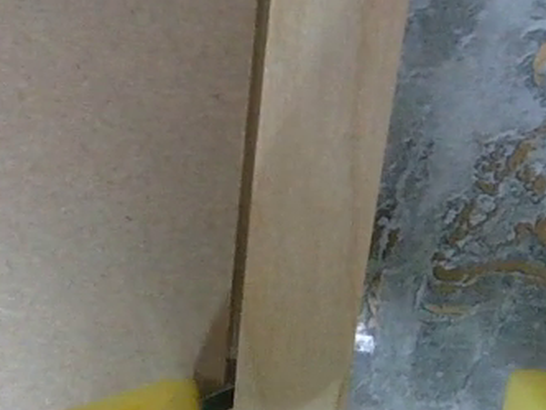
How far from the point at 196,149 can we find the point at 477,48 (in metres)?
0.041

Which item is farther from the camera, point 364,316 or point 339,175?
point 364,316

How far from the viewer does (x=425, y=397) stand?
4.12 inches

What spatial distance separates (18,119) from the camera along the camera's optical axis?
0.093 m

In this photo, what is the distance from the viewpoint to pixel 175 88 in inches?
3.51

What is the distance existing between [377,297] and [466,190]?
0.072 ft

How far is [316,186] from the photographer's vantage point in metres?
0.080

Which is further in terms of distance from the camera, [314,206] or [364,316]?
[364,316]

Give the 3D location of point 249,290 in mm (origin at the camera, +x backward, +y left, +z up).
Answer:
(-86, 3, -11)

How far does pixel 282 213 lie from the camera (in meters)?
0.082

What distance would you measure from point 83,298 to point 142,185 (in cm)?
2.1

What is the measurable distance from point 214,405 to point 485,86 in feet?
0.207

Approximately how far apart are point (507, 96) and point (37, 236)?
0.071m

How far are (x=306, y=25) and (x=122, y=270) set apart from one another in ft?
0.159

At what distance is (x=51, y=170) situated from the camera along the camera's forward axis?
0.095m

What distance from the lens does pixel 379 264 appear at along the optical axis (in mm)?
97

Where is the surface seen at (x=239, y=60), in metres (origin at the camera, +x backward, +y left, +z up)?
(-0.087, 0.004, 0.020)

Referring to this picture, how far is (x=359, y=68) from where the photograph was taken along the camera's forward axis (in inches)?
2.90

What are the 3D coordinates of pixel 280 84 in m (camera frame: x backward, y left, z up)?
(-0.076, -0.001, 0.014)

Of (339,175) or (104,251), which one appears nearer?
(339,175)

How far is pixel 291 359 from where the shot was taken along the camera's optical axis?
90 millimetres
